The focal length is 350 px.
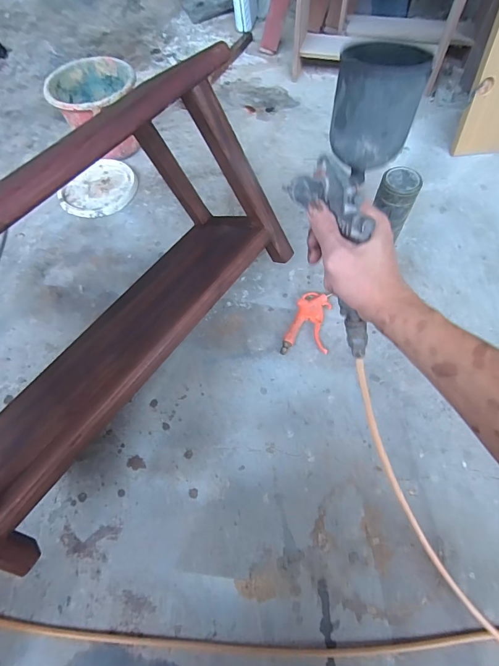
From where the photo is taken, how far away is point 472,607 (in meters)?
0.484

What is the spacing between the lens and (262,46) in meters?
1.122

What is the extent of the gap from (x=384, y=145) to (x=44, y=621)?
2.505ft

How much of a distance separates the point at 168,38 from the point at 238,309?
3.612 feet

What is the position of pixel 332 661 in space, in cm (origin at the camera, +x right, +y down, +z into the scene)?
(11.5, 45.6, 48.3)

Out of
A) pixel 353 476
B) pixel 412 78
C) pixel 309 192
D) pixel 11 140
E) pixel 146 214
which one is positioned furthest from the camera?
pixel 11 140

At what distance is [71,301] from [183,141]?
0.553m

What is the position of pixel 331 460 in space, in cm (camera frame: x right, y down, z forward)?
(14.0, 21.9, 59.6)

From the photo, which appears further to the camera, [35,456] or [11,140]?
[11,140]

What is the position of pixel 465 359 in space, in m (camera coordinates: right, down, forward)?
(0.173, 0.021, 0.278)

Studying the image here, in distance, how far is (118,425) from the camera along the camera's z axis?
638 millimetres

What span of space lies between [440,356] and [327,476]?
0.370 m

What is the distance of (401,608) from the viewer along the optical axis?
0.504m

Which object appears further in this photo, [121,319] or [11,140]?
[11,140]

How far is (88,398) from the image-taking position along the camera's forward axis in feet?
1.654

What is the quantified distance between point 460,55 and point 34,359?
1.456 metres

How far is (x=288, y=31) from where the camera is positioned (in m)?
1.077

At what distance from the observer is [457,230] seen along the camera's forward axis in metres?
0.800

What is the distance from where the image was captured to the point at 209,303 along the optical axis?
22.00 inches

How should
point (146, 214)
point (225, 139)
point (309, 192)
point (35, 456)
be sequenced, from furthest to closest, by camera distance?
1. point (146, 214)
2. point (225, 139)
3. point (35, 456)
4. point (309, 192)

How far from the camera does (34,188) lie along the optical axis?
14.15 inches

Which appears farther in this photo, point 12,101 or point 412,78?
point 12,101

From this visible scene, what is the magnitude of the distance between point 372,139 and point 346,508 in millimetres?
525
